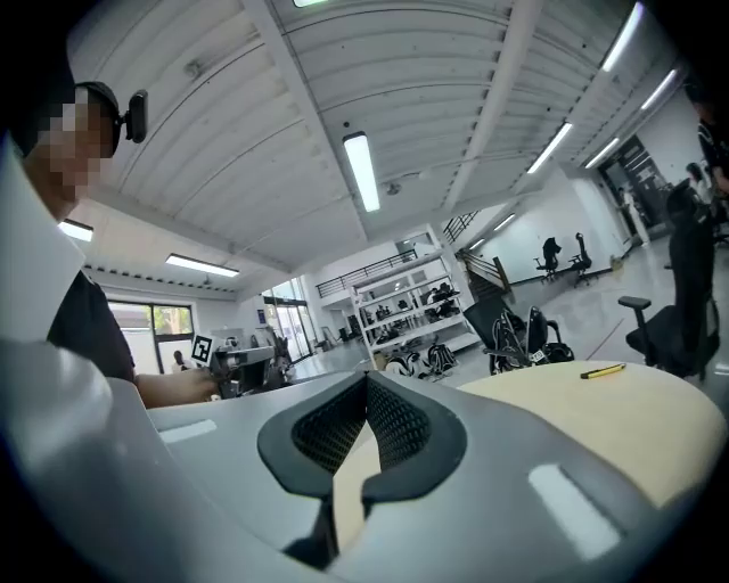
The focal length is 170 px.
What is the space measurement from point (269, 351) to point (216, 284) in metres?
4.354

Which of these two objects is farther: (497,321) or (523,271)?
(523,271)

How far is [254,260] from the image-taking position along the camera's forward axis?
2.696m

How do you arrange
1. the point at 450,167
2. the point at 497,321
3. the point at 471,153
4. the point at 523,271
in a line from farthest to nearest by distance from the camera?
the point at 523,271
the point at 450,167
the point at 471,153
the point at 497,321

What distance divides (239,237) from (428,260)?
333.8 centimetres

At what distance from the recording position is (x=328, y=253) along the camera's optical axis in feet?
12.365

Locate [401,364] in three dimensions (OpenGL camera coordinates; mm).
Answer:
(533, -1180, -2492)

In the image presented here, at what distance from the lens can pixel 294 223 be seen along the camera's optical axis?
2.461 metres

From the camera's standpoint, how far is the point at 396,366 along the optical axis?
2487 millimetres

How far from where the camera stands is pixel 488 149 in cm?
188.4

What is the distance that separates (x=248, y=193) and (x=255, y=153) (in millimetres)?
532

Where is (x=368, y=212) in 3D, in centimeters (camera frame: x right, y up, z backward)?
(2.7, 133.9, -286.8)

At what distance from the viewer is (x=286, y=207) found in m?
2.074

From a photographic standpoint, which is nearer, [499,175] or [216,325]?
[499,175]

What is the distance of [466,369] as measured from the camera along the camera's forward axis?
211.0 centimetres

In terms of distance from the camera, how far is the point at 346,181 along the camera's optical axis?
196.5cm

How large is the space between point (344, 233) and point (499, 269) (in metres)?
4.715
